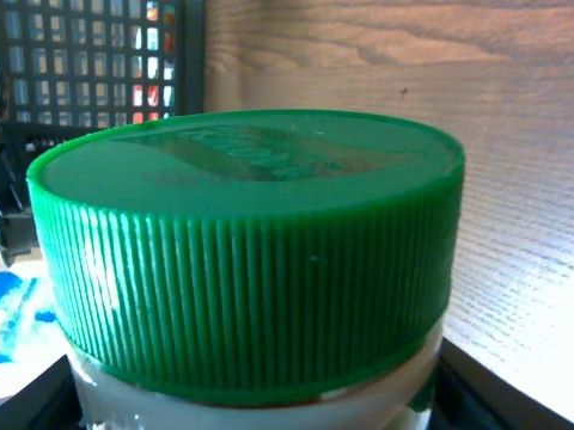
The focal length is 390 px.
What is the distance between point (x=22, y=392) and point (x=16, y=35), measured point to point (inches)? about 18.5in
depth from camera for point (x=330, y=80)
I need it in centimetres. about 30.7cm
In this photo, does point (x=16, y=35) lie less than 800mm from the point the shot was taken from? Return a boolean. true
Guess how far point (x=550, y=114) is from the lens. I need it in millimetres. about 181mm
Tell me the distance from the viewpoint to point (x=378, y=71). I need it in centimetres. about 26.3cm
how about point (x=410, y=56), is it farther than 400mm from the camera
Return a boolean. false
